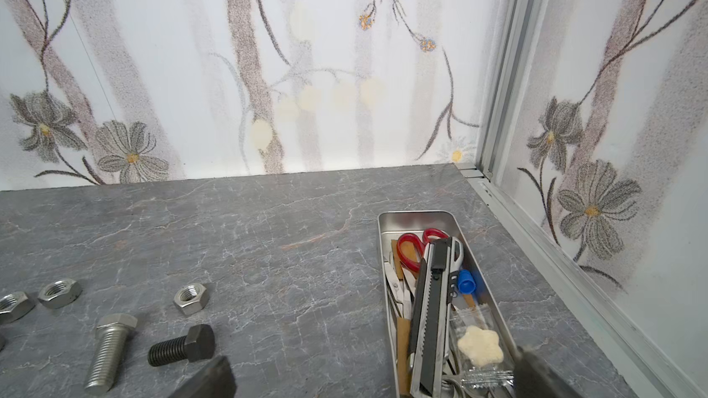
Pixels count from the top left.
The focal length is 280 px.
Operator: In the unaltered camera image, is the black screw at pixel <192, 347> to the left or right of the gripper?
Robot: left
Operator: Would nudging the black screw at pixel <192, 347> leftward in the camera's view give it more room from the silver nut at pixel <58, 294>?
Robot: no
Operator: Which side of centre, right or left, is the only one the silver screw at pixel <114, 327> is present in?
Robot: left
